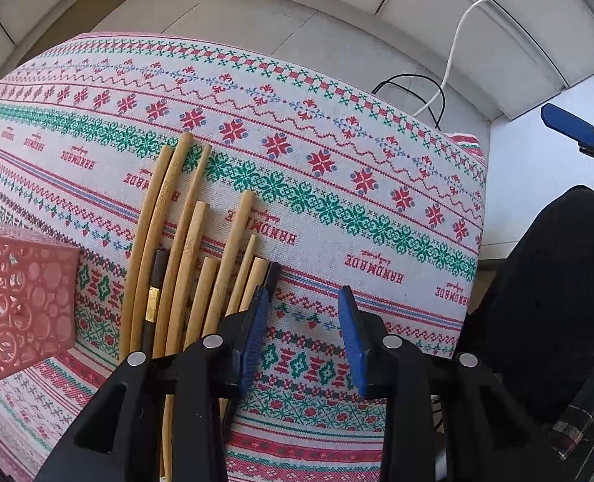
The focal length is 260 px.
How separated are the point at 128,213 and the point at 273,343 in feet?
0.371

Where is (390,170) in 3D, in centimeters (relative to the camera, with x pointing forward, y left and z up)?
(15.7, -6.1, 4.6)

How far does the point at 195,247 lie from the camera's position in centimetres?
12.9

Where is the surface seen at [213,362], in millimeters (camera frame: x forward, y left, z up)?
(68, 25, -36)

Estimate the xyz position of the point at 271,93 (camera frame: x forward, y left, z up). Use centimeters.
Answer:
(14.8, 1.7, 9.7)

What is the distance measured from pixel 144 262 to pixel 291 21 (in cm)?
63.4

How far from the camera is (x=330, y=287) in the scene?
144 millimetres

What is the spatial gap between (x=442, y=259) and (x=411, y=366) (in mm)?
119

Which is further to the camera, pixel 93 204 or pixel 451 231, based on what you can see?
pixel 451 231

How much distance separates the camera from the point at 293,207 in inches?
5.70

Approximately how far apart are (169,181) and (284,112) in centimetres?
8.2

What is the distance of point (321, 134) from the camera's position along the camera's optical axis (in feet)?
0.497

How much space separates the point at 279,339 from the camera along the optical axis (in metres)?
0.137

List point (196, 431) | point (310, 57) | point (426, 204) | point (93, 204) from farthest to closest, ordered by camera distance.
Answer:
1. point (310, 57)
2. point (426, 204)
3. point (93, 204)
4. point (196, 431)

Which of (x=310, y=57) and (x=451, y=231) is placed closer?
(x=451, y=231)

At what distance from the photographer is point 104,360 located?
11.6cm

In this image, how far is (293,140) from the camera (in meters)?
0.148

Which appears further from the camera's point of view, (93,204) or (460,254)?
(460,254)

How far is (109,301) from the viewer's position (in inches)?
4.77

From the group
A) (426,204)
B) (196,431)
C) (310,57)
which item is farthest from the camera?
(310,57)

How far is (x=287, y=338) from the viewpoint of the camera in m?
0.138

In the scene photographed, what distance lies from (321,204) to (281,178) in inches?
1.09

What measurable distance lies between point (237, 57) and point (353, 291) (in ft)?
0.585
